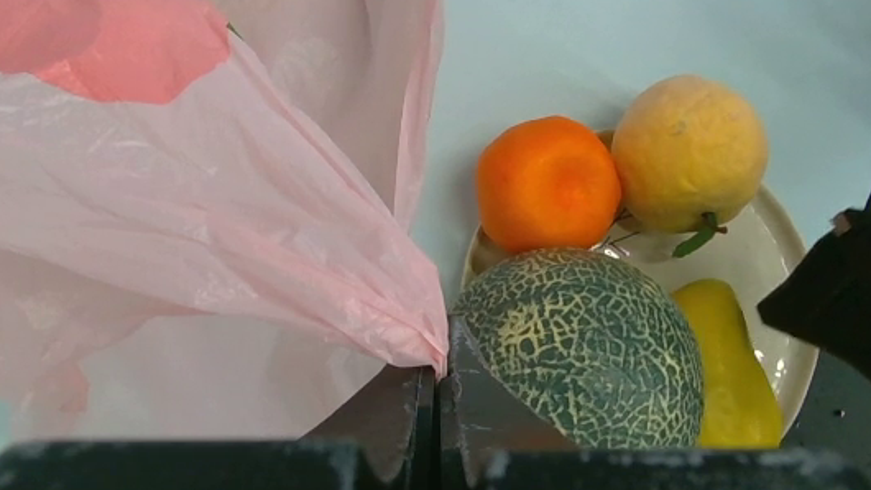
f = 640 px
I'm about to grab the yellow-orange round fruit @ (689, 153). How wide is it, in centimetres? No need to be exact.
Approximately 7cm.
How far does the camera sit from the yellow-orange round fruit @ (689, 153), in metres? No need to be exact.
Approximately 0.30m.
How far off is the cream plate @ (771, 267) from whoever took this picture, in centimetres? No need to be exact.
Approximately 38cm.
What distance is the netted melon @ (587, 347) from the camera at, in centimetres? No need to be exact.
Approximately 24cm.
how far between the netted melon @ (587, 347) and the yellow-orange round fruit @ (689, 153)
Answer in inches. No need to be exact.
Approximately 5in.
